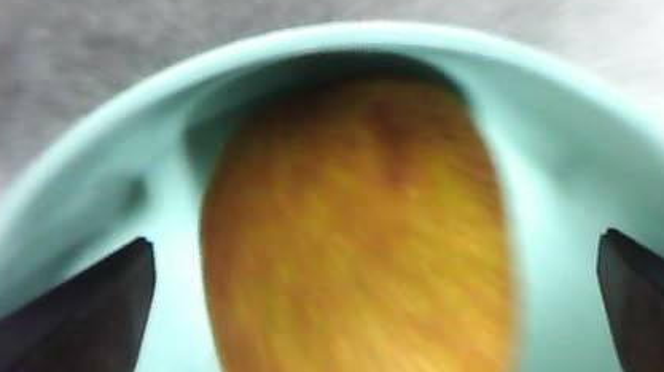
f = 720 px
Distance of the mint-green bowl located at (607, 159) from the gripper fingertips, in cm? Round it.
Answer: The gap is 6 centimetres.
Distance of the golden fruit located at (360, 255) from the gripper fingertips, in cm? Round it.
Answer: The gap is 1 centimetre.
